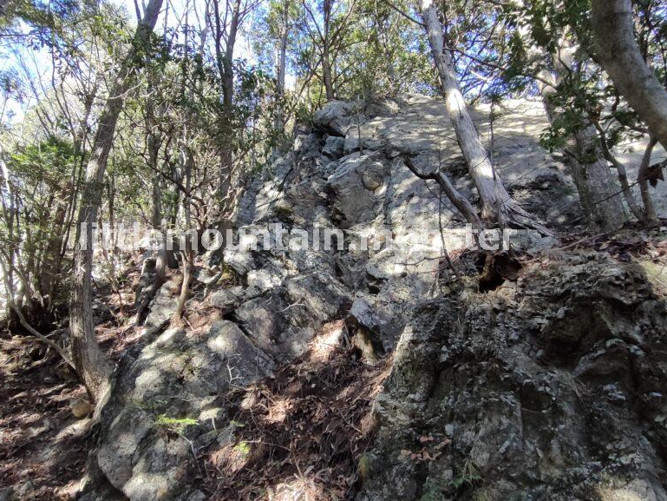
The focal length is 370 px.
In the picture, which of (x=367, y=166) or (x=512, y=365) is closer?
(x=512, y=365)

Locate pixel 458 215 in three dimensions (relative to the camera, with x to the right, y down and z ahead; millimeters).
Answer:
(2134, -604, 6668)

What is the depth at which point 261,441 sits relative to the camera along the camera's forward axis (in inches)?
149

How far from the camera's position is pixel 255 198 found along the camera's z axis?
9.90m

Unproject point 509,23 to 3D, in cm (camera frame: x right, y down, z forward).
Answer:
(201, -262, 449)

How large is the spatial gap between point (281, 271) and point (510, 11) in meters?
4.88

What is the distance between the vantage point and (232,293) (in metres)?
6.31

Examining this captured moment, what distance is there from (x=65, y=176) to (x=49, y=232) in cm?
124

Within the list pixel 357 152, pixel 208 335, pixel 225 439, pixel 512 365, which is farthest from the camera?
pixel 357 152

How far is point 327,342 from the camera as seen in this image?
5197 millimetres

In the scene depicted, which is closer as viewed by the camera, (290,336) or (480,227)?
(480,227)

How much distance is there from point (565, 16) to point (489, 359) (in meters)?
3.29

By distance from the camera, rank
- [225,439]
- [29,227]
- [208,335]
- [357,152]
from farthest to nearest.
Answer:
1. [357,152]
2. [29,227]
3. [208,335]
4. [225,439]

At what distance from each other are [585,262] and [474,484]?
1.84 metres

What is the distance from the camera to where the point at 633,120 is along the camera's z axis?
3.83 metres

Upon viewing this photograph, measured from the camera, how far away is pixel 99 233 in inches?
385

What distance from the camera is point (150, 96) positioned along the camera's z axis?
19.5 ft

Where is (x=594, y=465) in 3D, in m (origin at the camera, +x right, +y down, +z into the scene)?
(1.47, 1.22, 2.26)

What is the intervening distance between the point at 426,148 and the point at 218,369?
663cm

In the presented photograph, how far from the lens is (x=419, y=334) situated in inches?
132

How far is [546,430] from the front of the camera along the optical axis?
8.14 feet

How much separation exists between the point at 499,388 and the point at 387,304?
2660 mm

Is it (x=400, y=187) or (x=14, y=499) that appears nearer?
(x=14, y=499)
